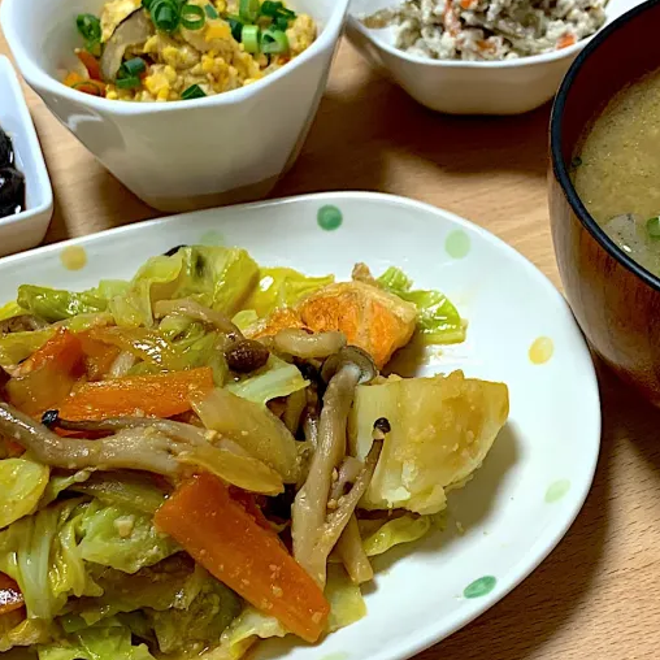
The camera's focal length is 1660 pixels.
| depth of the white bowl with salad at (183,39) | 47.9 centimeters |
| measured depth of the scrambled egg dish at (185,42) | 47.9 centimeters |
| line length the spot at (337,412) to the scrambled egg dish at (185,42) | 13.0 centimeters |
